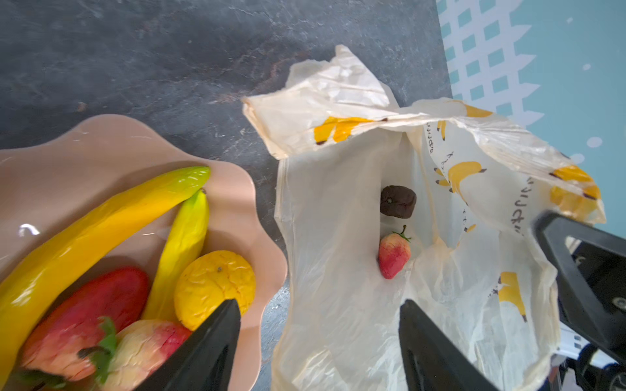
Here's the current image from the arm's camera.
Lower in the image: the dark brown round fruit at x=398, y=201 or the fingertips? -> The fingertips are lower in the image.
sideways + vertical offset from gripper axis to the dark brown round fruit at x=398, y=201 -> Aligning the claw with the dark brown round fruit at x=398, y=201 in the end effector's frame takes 14.4 centimeters right and 9.9 centimeters down.
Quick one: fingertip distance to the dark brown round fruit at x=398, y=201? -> Around 31.5 centimeters, I'd say.
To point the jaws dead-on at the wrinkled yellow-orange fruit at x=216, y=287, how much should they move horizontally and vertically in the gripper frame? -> The gripper should go 8.0 centimeters left and 5.8 centimeters down.
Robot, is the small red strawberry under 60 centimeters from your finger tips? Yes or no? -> Yes
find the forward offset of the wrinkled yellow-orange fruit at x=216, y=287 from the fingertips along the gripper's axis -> About 6.4 centimeters, forward only.
